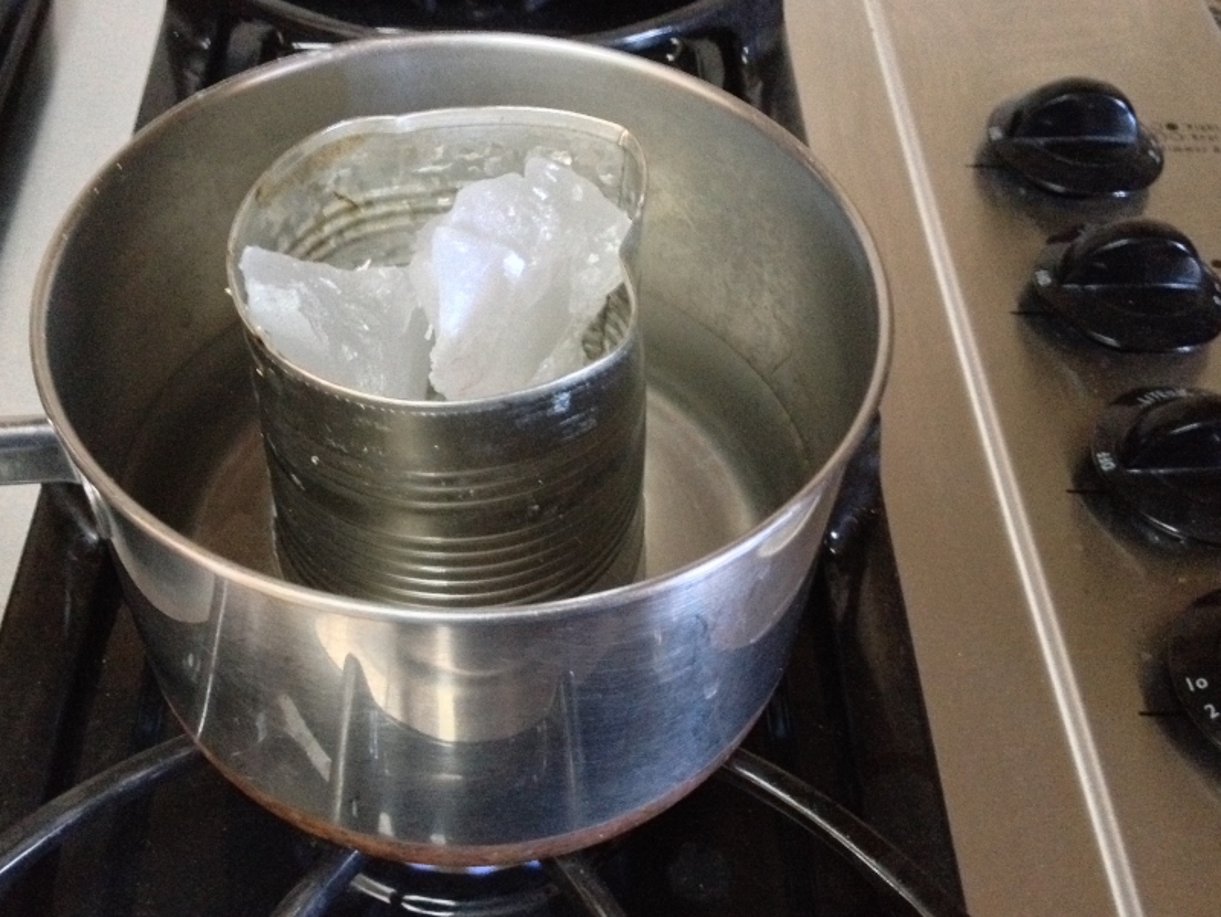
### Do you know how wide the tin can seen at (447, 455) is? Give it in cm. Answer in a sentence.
That'd be about 8.5cm.

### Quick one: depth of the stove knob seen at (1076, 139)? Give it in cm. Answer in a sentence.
It's 48.2cm away.

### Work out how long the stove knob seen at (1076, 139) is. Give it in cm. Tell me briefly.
About 4.7cm.

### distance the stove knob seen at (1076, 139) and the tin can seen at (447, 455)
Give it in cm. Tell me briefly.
Estimated: 20.6cm.

